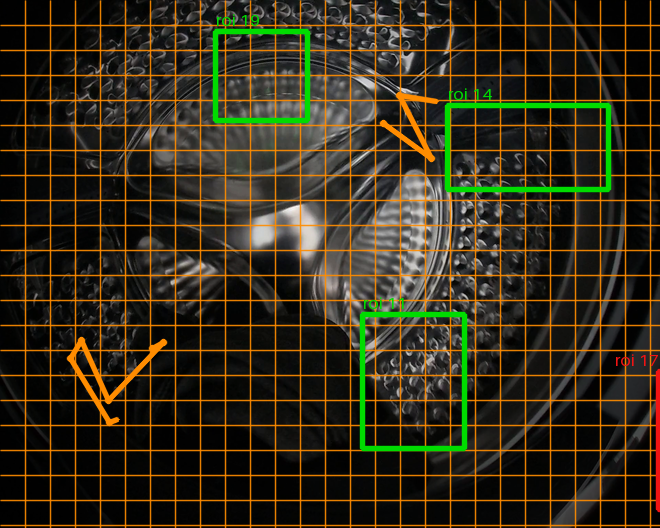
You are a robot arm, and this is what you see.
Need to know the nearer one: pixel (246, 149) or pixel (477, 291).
pixel (246, 149)
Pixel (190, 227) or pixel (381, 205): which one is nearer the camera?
pixel (190, 227)
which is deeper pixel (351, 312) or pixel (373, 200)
pixel (351, 312)
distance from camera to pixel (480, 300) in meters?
~0.198m
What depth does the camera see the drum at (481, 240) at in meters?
~0.203m
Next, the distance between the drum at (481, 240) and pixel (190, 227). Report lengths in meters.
~0.375m
